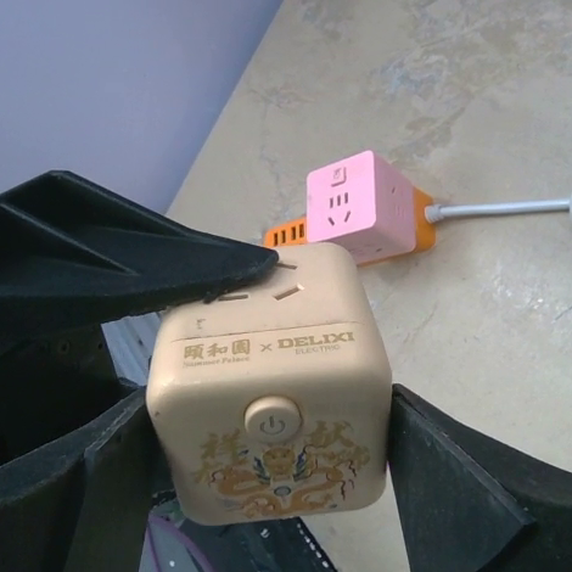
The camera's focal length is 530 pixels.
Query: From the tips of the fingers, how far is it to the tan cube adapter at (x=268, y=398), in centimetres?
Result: 3.6 cm.
